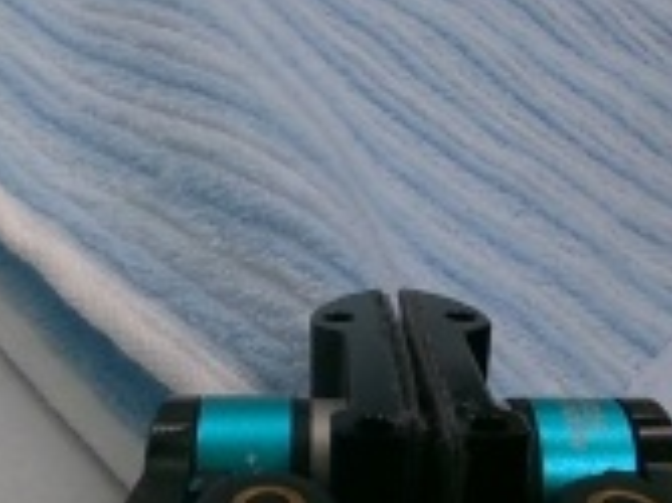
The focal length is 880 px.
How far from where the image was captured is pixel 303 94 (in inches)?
7.89

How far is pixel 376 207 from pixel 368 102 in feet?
0.125

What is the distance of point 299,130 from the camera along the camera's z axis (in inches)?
7.20

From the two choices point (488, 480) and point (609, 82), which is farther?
point (609, 82)

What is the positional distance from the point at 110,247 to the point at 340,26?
0.351 feet

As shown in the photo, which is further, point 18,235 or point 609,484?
point 18,235

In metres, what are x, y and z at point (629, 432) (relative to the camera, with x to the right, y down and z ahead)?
(0.028, 0.018, 0.084)

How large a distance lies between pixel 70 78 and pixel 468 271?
91 millimetres

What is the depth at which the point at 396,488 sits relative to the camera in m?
0.079

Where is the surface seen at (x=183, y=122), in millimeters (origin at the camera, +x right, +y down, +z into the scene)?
(-30, -25, 175)

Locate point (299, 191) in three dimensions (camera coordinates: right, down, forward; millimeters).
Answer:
(-7, -11, 166)

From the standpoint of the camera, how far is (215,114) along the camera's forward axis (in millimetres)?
178

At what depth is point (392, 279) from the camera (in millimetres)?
167

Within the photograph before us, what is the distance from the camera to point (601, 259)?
0.197m

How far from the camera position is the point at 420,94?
0.220 metres

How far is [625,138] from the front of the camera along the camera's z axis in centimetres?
23.4

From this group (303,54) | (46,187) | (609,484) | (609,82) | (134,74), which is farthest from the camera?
(609,82)

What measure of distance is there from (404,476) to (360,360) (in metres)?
0.016

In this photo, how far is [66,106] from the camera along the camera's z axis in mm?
175

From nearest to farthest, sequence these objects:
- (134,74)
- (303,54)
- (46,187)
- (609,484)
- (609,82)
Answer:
1. (609,484)
2. (46,187)
3. (134,74)
4. (303,54)
5. (609,82)

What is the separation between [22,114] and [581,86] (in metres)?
0.148

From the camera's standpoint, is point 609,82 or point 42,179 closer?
point 42,179
